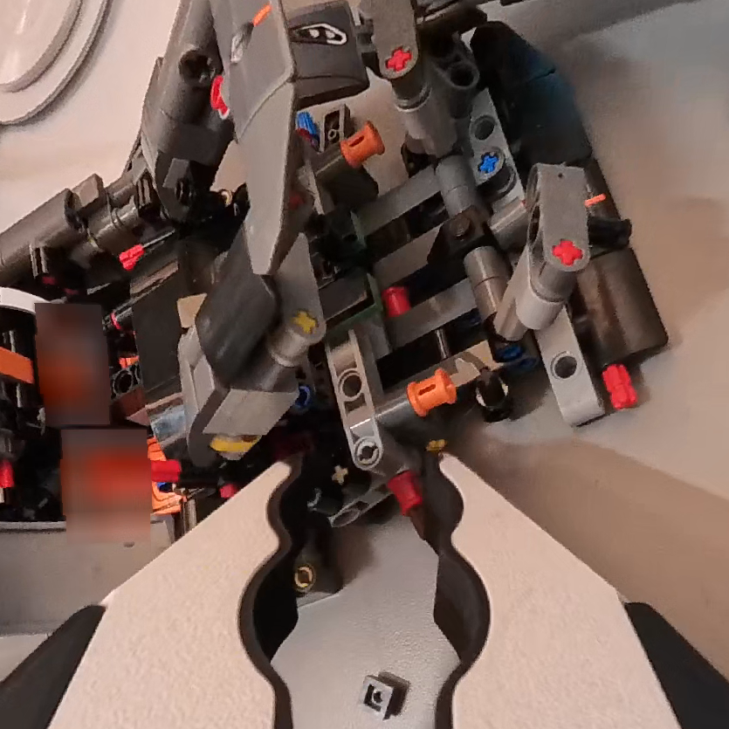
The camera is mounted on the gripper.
[request] If you measured straight from the partly built lego model @ (347, 261) to the spot at (341, 179) with a ruler, what would you get, in cm?
[reply] 1.9
[request] Where along the depth axis is the partly built lego model @ (347, 261), counting from the camera, in cm?
[reply] 16.6
[request] How far does the spot at (627, 395) lie from the point of view of this shot, in cm?
[reply] 14.4
[request] How far back from the lens is the spot at (332, 643), in cm?
[reply] 16.7
